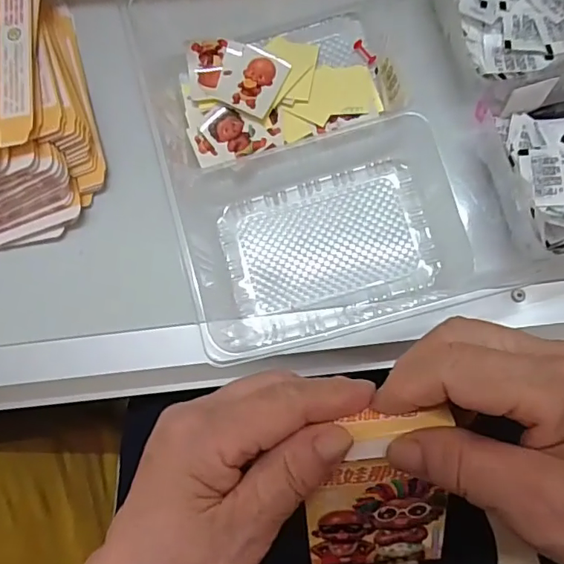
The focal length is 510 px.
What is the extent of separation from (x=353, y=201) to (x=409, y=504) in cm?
16.7

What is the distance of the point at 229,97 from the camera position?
297mm

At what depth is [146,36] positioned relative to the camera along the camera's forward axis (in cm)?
30.5

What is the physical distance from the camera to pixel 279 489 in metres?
0.19

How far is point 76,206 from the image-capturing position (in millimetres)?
305

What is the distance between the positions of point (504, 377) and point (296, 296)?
141 millimetres

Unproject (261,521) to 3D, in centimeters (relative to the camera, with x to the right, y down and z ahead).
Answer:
(-0.7, 8.6, 18.4)

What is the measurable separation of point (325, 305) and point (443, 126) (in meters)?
0.13

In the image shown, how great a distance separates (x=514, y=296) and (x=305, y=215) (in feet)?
0.42

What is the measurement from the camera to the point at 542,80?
0.874 feet

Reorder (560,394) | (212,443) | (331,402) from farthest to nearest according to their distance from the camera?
(331,402) > (212,443) > (560,394)

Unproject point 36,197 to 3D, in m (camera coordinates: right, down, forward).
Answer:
(-0.142, -0.049, 0.294)

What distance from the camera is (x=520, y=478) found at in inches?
6.72

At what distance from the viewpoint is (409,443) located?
20.1cm

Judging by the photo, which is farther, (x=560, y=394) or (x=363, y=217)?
(x=363, y=217)

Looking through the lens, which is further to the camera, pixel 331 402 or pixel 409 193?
pixel 409 193

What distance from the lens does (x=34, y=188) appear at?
29.0cm

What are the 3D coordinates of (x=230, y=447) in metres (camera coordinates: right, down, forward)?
(-0.019, 0.061, 0.187)

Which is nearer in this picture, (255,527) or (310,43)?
(255,527)

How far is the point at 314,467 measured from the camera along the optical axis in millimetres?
195

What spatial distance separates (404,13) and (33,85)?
0.22 m

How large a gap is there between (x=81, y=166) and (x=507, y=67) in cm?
24.7

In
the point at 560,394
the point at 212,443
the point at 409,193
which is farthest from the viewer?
the point at 409,193
